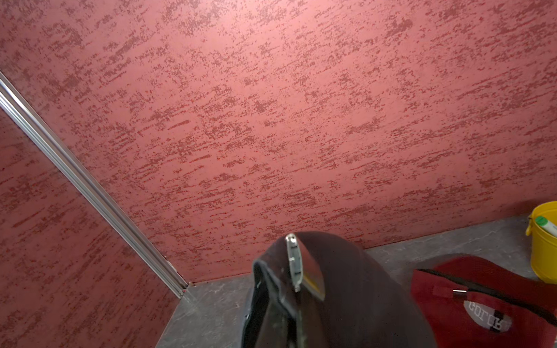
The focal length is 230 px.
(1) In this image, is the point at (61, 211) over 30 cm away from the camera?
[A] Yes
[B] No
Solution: [A] Yes
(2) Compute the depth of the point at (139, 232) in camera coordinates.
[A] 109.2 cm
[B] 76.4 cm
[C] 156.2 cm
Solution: [B] 76.4 cm
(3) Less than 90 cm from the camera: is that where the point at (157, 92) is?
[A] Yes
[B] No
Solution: [A] Yes
